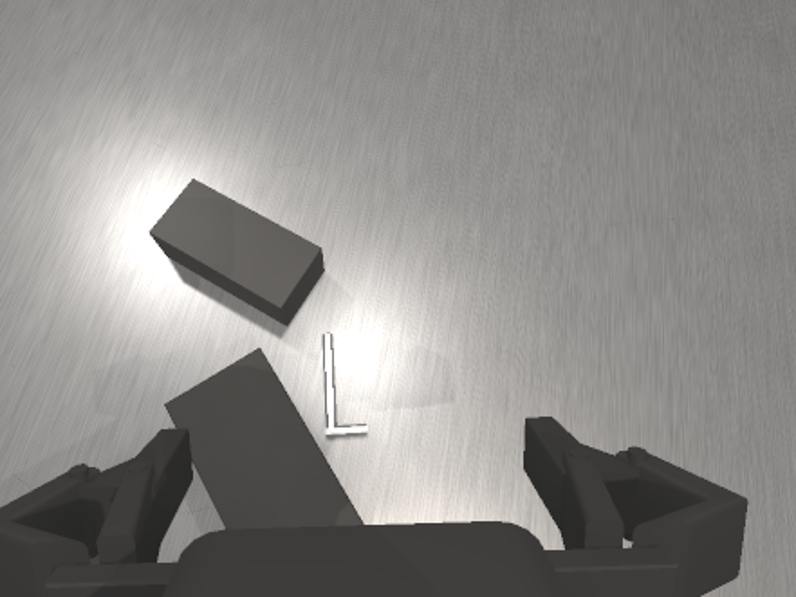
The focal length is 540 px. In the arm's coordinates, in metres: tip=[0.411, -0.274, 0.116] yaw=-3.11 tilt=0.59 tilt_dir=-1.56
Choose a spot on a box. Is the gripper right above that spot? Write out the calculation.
Box: at (259, 451)
Where the gripper would land: (354, 474)
Gap right in the picture ≈ -0.048 m
Gap up in the picture ≈ 0.010 m
Picture right, in the arm's axes = (cos(yaw), sin(yaw)) = (cos(-3.11), sin(-3.11)) = (-1.000, -0.032)
Picture up, in the arm's axes = (-sin(yaw), cos(yaw)) = (0.032, -1.000)
Move = gap right × picture right + gap up × picture up = -0.048 × (-1.000, -0.032) + 0.010 × (0.032, -1.000) = (0.048, -0.008) m
New position = tip + move = (0.411, -0.274) + (0.048, -0.008) = (0.459, -0.282) m
Length of the move = √(0.048² + (-0.008)²) = 0.049 m
Lined up (within 0.02 m)? 0.049 ≥ 0.02, so no
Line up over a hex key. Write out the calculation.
Hex key: at (331, 397)
Where the gripper would land: (354, 474)
Gap right in the picture ≈ -0.013 m
Gap up in the picture ≈ 0.048 m
Picture right, in the arm's axes = (cos(yaw), sin(yaw)) = (cos(-3.11), sin(-3.11)) = (-1.000, -0.032)
Picture up, in the arm's axes = (-sin(yaw), cos(yaw)) = (0.032, -1.000)
Move = gap right × picture right + gap up × picture up = -0.013 × (-1.000, -0.032) + 0.048 × (0.032, -1.000) = (0.015, -0.048) m
New position = tip + move = (0.411, -0.274) + (0.015, -0.048) = (0.426, -0.322) m
Length of the move = √(0.015² + (-0.048)²) = 0.050 m
Already lined up (within 0.02 m)? 0.050 ≥ 0.02, so no
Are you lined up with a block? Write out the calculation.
Block: at (239, 251)
Where the gripper would land: (354, 474)
Gap right in the picture ≈ -0.073 m
Gap up in the picture ≈ 0.141 m
Picture right, in the arm's axes = (cos(yaw), sin(yaw)) = (cos(-3.11), sin(-3.11)) = (-1.000, -0.032)
Picture up, in the arm's axes = (-sin(yaw), cos(yaw)) = (0.032, -1.000)
Move = gap right × picture right + gap up × picture up = -0.073 × (-1.000, -0.032) + 0.141 × (0.032, -1.000) = (0.078, -0.139) m
New position = tip + move = (0.411, -0.274) + (0.078, -0.139) = (0.489, -0.413) m
Length of the move = √(0.078² + (-0.139)²) = 0.159 m
Lined up (within 0.02 m)? 0.159 ≥ 0.02, so no
